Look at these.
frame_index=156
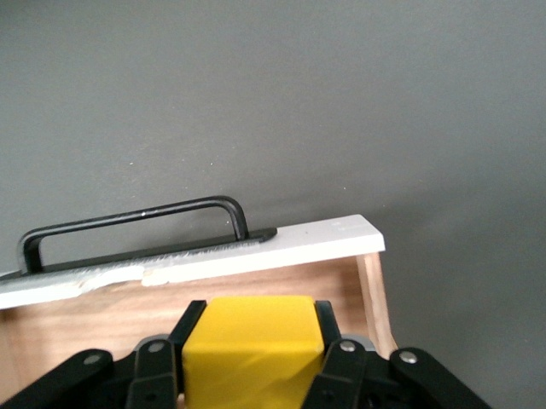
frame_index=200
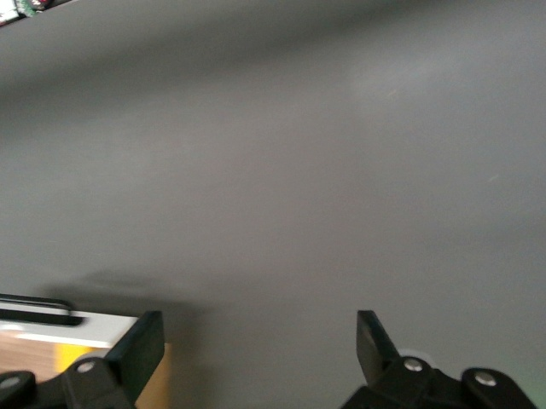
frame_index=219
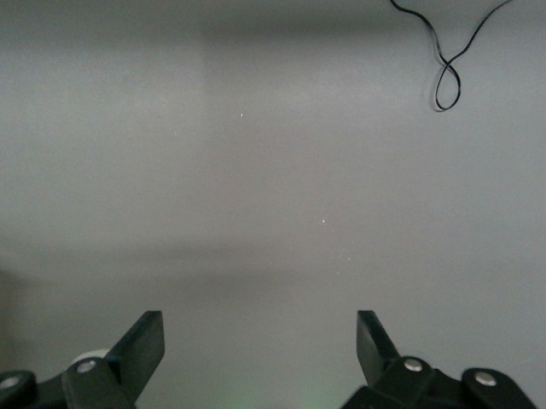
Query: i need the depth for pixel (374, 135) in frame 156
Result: about 0.351m
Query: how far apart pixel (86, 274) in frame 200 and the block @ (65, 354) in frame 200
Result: about 0.197m
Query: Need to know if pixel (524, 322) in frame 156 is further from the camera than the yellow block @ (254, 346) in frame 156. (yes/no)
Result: yes
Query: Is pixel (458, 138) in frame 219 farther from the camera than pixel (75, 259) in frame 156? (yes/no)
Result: yes
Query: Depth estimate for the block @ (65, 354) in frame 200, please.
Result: about 0.494m
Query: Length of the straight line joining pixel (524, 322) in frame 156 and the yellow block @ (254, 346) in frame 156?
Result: about 0.392m
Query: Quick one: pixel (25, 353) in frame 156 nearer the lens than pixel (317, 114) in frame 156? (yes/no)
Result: yes
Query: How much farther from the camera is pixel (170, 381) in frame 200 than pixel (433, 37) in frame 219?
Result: 0.152m
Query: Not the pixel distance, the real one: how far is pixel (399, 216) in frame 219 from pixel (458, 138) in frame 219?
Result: about 0.166m
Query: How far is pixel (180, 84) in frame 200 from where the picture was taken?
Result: about 0.588m
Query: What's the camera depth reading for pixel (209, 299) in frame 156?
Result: about 0.253m
